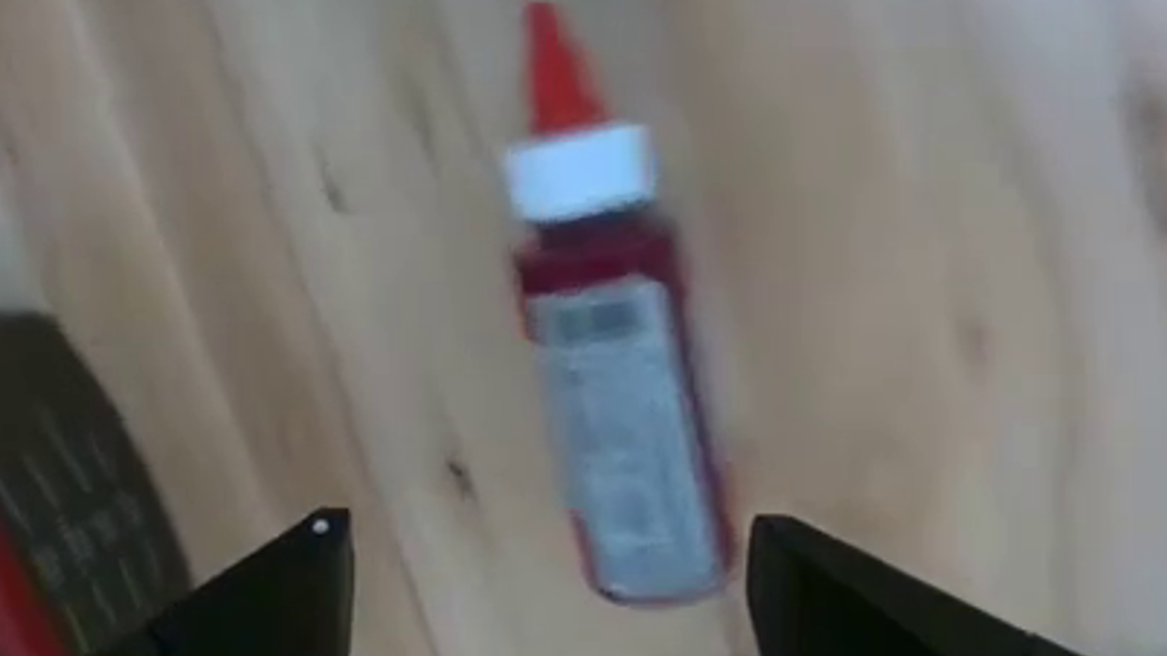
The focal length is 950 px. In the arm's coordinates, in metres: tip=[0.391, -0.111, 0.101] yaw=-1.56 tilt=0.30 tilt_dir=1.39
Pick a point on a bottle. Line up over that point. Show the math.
Bottle: at (611, 425)
Where the gripper would land: (637, 370)
Gap right in the image ≈ -0.004 m
Gap up in the image ≈ -0.012 m
Image right, in the arm's axes = (cos(yaw), sin(yaw)) = (cos(-1.56), sin(-1.56)) = (0.011, -1.000)
Image up, in the arm's axes = (-sin(yaw), cos(yaw)) = (1.000, 0.011)
Move = gap right × image right + gap up × image up = -0.004 × (0.011, -1.000) + (-0.012) × (1.000, 0.011) = (-0.012, 0.004) m
Target = tip + move = (0.391, -0.111) + (-0.012, 0.004) = (0.379, -0.107) m
Distance to move = √((-0.012)² + 0.004²) = 0.013 m
Already lined up (within 0.02 m)? 0.013 < 0.02, so yes
